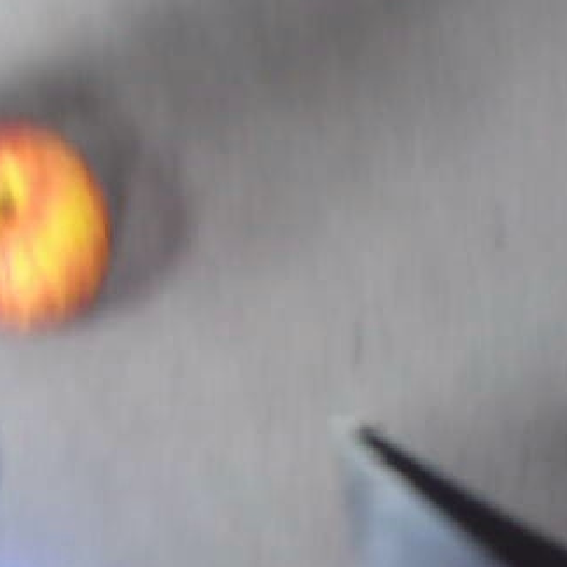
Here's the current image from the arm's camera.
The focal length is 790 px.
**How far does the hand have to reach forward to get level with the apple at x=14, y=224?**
about 17.5 cm

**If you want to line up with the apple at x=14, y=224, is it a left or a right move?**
left

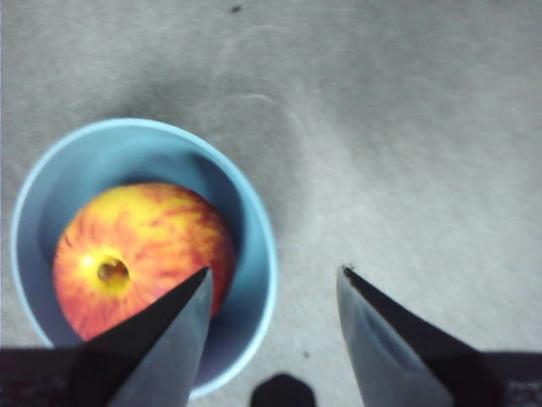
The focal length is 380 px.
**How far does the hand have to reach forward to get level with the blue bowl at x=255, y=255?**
about 3.9 cm

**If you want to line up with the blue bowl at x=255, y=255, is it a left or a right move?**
left

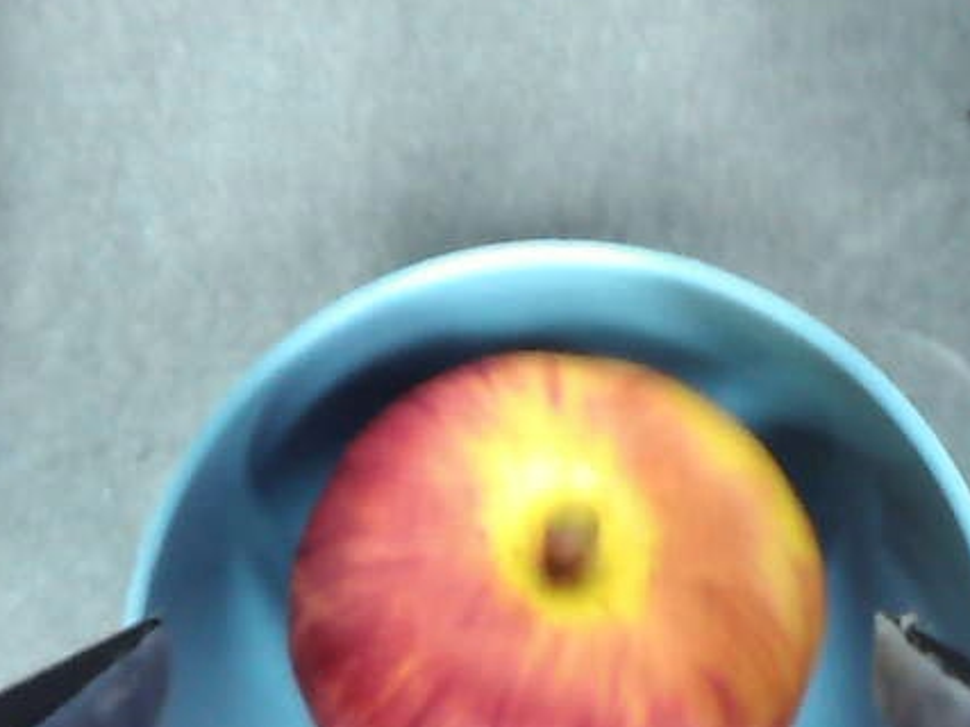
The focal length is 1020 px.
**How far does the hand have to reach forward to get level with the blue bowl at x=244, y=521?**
about 2.9 cm

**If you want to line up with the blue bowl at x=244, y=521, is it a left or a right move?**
left

